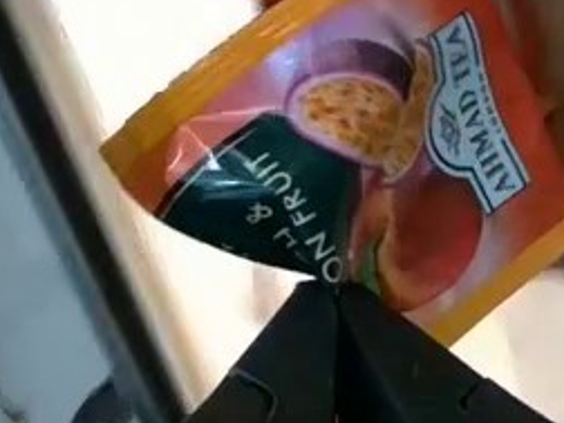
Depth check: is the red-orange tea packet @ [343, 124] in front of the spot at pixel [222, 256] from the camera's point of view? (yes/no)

yes

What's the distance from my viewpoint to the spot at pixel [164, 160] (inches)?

4.0 inches

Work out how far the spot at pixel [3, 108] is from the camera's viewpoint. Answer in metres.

0.310 metres

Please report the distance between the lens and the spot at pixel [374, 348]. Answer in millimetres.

82 millimetres

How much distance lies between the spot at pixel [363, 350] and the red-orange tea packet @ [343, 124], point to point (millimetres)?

36 millimetres

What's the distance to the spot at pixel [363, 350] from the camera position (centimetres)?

8.3 centimetres

